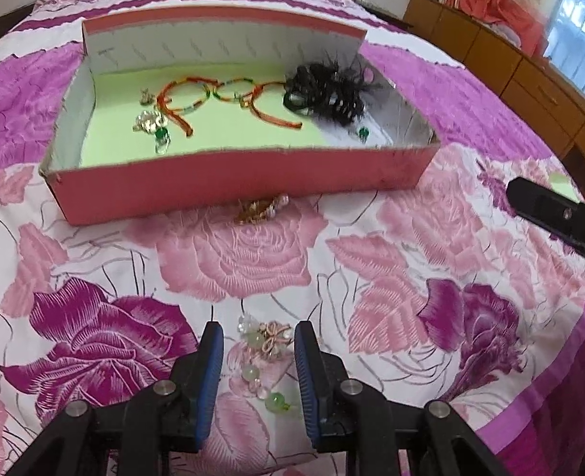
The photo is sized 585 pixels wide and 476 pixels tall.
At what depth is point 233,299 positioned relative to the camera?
141 millimetres

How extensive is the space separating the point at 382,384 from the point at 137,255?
144 millimetres

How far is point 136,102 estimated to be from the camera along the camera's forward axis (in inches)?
8.50

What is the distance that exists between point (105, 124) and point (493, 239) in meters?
0.36

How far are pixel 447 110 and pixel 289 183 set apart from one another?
38.3 centimetres

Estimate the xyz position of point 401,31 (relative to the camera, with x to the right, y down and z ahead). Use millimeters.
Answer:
(461, -822, 902)

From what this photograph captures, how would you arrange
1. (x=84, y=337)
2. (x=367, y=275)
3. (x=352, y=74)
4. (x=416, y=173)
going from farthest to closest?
(x=352, y=74)
(x=416, y=173)
(x=367, y=275)
(x=84, y=337)

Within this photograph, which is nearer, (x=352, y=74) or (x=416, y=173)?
(x=416, y=173)

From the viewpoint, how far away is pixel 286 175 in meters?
0.17

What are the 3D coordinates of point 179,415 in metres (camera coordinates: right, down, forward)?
(-0.029, 0.048, 0.064)

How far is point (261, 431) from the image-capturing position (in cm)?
10.4

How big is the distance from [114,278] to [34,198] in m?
0.09

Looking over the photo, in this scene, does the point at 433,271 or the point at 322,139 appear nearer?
the point at 433,271

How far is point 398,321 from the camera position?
0.15 m

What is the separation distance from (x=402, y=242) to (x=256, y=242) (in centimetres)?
10.1

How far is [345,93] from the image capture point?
0.787 ft

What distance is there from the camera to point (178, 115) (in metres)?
0.22

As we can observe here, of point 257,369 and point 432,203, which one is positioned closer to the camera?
point 257,369

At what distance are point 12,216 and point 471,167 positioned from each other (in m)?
0.44

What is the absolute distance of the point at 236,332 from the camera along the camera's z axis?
0.13 m

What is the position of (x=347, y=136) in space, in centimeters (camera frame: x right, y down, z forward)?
(5.1, -9.1, 25.2)

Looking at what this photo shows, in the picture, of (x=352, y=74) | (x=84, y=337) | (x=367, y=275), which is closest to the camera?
(x=84, y=337)

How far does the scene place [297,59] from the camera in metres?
0.26
